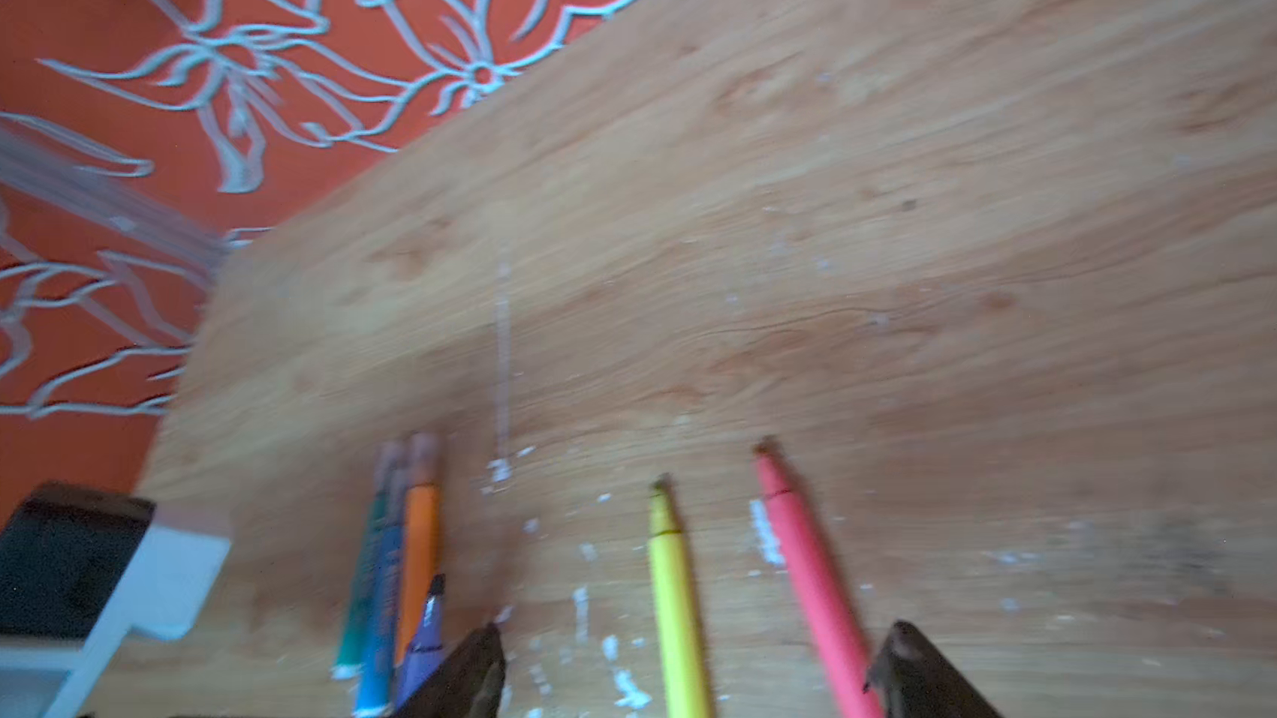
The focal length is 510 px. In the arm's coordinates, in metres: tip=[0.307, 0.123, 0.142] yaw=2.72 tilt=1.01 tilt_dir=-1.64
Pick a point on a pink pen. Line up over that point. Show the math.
Pink pen: pixel (807, 561)
Where the gripper would land: (840, 635)
Gap right in the picture ≈ -0.010 m
Gap up in the picture ≈ 0.024 m
Picture right, in the arm's axes = (cos(yaw), sin(yaw)) = (cos(2.72), sin(2.72)) = (-0.912, 0.409)
Picture up, in the arm's axes = (-sin(yaw), cos(yaw)) = (-0.409, -0.912)
Move = gap right × picture right + gap up × picture up = -0.010 × (-0.912, 0.409) + 0.024 × (-0.409, -0.912) = (-0.001, -0.026) m
New position = tip + move = (0.307, 0.123) + (-0.001, -0.026) = (0.306, 0.097) m
Length of the move = √((-0.001)² + (-0.026)²) = 0.026 m
Lined up before moving (within 0.02 m)? 0.026 ≥ 0.02, so no
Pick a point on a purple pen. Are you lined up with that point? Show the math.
Purple pen: pixel (426, 649)
Where the gripper would land: (840, 635)
Gap right in the picture ≈ -0.153 m
Gap up in the picture ≈ -0.003 m
Picture right, in the arm's axes = (cos(yaw), sin(yaw)) = (cos(2.72), sin(2.72)) = (-0.912, 0.409)
Picture up, in the arm's axes = (-sin(yaw), cos(yaw)) = (-0.409, -0.912)
Move = gap right × picture right + gap up × picture up = -0.153 × (-0.912, 0.409) + (-0.003) × (-0.409, -0.912) = (0.141, -0.060) m
New position = tip + move = (0.307, 0.123) + (0.141, -0.060) = (0.448, 0.063) m
Length of the move = √(0.141² + (-0.060)²) = 0.153 m
Lined up (within 0.02 m)? 0.153 ≥ 0.02, so no
